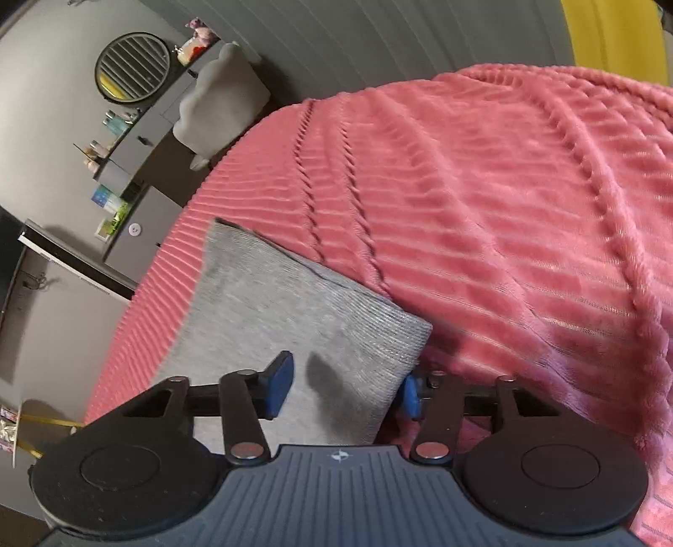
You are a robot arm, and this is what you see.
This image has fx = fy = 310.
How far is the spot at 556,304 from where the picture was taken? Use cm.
11.3 cm
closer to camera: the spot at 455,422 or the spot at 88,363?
the spot at 455,422
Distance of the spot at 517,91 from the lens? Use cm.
18.3 cm
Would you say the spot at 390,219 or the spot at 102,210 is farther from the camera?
the spot at 102,210
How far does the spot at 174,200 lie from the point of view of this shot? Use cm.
120.1 cm
